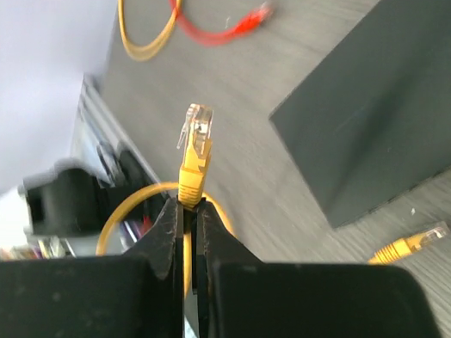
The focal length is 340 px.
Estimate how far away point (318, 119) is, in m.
0.229
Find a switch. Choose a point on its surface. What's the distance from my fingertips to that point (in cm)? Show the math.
Where the fingertips would meet: pixel (193, 206), depth ≈ 14.9 cm
Switch: pixel (388, 124), depth ≈ 19.3 cm
Forward = object depth - fingertip depth = 19.3 - 14.9 = 4.4 cm
Right of the fingertips ≈ 11.2 cm
Down from the fingertips ≈ -4.2 cm
Total distance = √(forward² + right² + down²) = √(4.4² + 11.2² + (-4.2)²) = 12.7 cm
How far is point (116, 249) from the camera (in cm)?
56.8
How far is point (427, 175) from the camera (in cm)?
17.9
